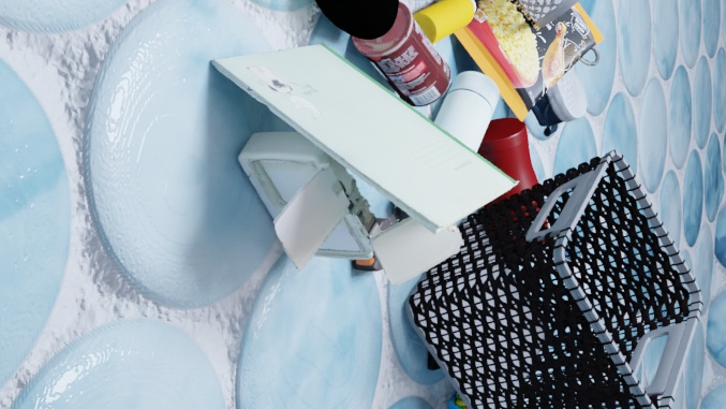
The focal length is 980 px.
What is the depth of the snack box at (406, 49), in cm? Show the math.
Edges: (352, 38), (446, 91)
Real size ≈ 12.1 cm
Size in pixels = √((446 - 352)² + (91 - 38)²) = 108 px
Distance = focal length × real size / size in pixels = 980 × 12.1 / 108 = 109.8 cm
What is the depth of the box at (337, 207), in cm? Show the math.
Edges: (244, 145), (440, 262)
Real size ≈ 20.3 cm
Size in pixels = √((440 - 244)² + (262 - 145)²) = 228 px
Distance = focal length × real size / size in pixels = 980 × 20.3 / 228 = 87.3 cm
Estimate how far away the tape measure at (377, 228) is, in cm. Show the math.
Edges: (380, 218), (364, 272)
Real size ≈ 6.2 cm
Size in pixels = √((380 - 364)² + (272 - 218)²) = 56 px
Distance = focal length × real size / size in pixels = 980 × 6.2 / 56 = 108.5 cm
